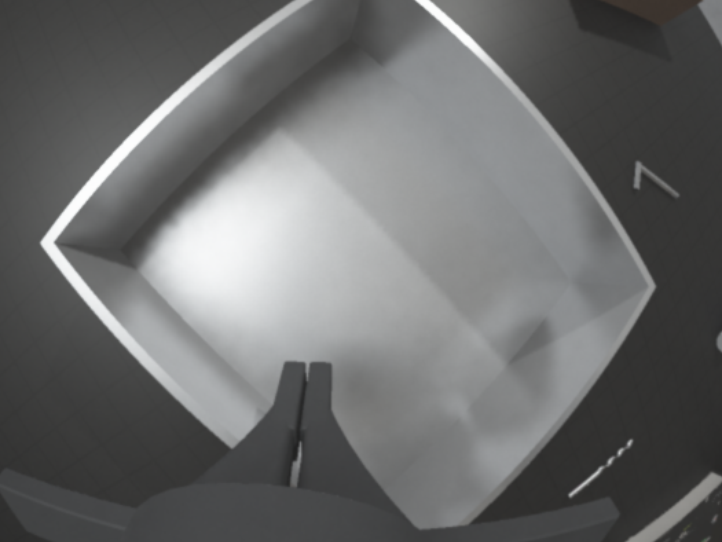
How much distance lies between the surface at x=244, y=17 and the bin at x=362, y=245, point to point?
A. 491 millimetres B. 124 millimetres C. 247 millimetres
B

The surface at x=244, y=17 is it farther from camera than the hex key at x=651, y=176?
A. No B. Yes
A

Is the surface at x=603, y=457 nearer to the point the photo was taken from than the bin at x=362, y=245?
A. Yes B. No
B

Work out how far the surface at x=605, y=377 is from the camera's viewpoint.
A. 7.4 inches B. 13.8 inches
A

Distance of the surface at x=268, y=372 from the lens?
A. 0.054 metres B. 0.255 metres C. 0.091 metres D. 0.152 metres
D

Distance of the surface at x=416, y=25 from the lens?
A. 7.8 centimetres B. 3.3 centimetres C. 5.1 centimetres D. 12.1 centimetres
D

